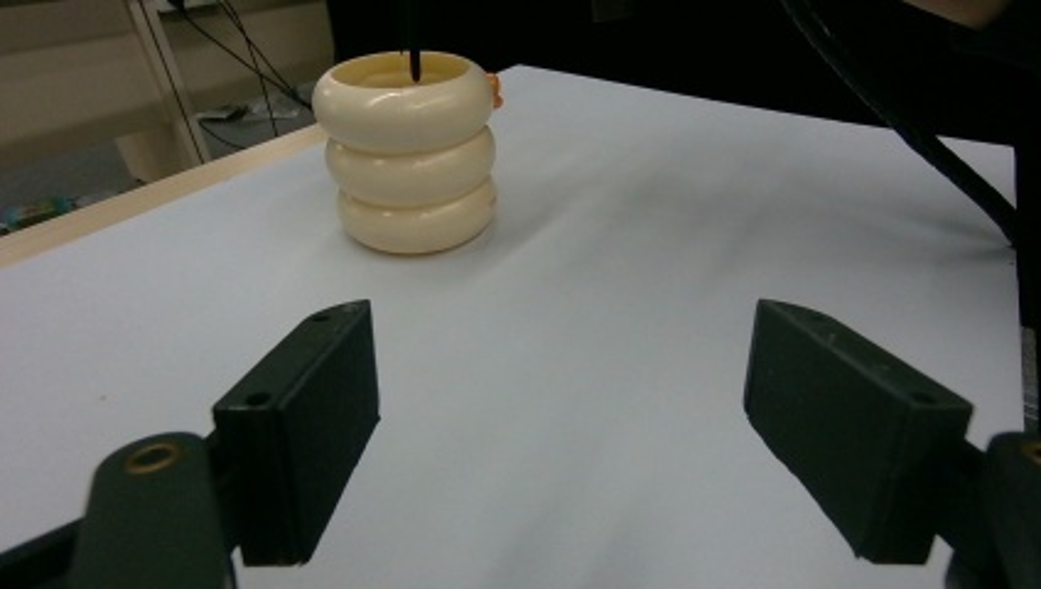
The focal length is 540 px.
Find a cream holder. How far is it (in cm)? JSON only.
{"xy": [411, 148], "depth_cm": 28.3}
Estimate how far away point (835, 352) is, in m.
0.080
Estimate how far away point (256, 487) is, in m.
0.068
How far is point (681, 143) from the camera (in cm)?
46.9
